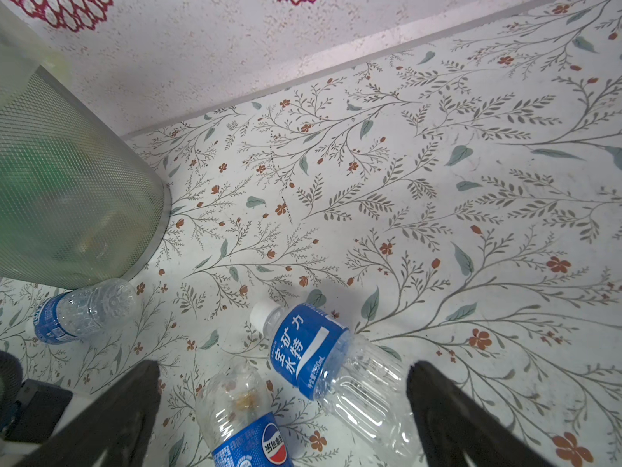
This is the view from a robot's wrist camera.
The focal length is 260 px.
> How far off is point (129,214) from whoever took this picture? Use cm. Just the number.
33.9
> So which is further, point (563,419) or point (497,55)?
point (497,55)
> Tell me: point (98,85) or point (270,329), which is nearer the camera?
point (270,329)
> hey which is further back, point (250,389) or point (128,152)
point (128,152)
> Distance between point (128,152) and point (270,329) please
Use cm. Just the number.
31.4
> Please compute the straight-line distance between point (98,85) and point (497,55). Use cm. Just the number.
69.0
